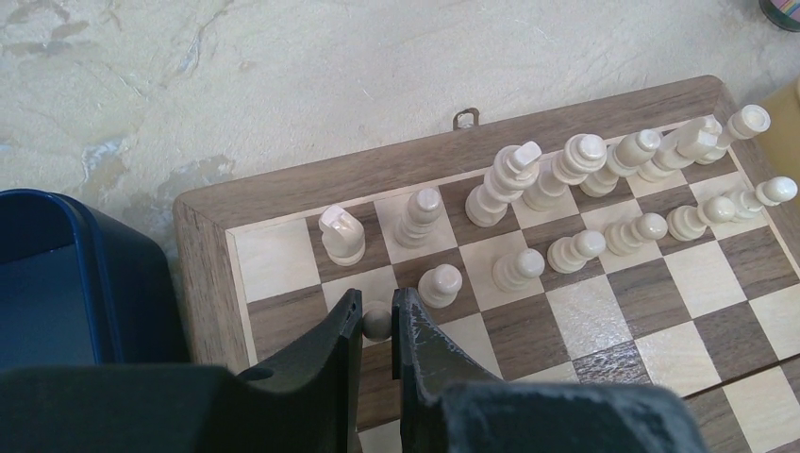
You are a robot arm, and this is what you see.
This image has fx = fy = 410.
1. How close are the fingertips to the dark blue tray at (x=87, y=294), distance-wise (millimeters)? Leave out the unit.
96
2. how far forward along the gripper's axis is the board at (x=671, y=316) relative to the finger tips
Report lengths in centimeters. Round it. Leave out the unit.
1
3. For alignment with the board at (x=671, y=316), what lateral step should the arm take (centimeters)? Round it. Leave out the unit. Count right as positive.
+13
